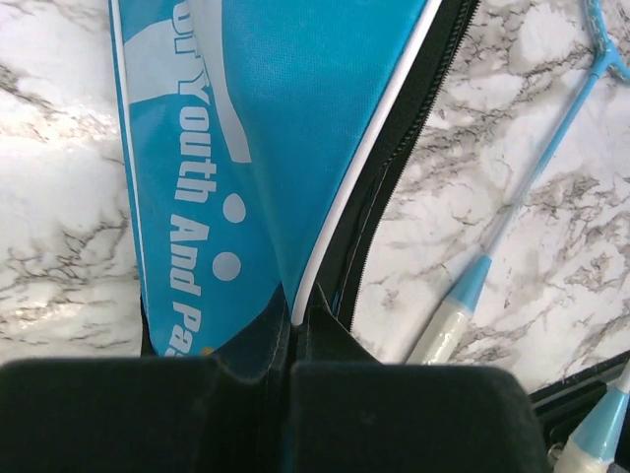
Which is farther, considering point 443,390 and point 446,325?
point 446,325

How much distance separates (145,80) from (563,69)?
32.9 centimetres

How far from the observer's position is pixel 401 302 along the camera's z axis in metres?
0.30

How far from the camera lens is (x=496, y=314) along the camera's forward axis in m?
0.35

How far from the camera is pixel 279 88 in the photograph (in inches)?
4.43

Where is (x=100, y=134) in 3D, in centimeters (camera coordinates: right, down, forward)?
(-11.0, -5.4, 19.4)

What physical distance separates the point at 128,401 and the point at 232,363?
44 millimetres

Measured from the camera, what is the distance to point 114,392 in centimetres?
3.2

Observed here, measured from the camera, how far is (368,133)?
0.333 ft

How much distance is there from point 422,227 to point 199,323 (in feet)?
0.61

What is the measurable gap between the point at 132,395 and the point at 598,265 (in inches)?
18.86

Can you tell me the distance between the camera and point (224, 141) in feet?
0.49

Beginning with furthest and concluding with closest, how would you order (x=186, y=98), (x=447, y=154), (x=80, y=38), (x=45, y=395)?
(x=447, y=154)
(x=80, y=38)
(x=186, y=98)
(x=45, y=395)

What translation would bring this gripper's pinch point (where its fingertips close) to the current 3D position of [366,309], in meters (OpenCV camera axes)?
(0.042, 0.032, 0.135)

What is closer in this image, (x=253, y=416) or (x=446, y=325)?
(x=253, y=416)

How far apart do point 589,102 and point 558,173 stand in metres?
0.07

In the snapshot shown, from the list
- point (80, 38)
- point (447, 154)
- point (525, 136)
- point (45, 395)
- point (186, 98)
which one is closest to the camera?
point (45, 395)

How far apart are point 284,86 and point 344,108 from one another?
2.1 centimetres

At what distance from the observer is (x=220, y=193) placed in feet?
0.52

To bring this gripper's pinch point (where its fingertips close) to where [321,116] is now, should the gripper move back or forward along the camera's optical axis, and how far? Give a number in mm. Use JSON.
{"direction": "back", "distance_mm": 43}

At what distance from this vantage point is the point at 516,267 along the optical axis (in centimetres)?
34.4

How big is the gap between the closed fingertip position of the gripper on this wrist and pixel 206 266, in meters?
0.04

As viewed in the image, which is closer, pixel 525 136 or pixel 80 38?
pixel 80 38

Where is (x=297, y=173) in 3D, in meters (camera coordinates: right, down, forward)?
(-0.006, -0.019, 0.112)

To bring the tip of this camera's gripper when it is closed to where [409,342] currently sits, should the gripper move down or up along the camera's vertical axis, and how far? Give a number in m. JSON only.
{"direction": "down", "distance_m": 0.062}

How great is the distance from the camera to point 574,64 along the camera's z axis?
325 mm

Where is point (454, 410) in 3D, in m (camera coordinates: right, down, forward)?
(0.011, 0.014, 0.031)
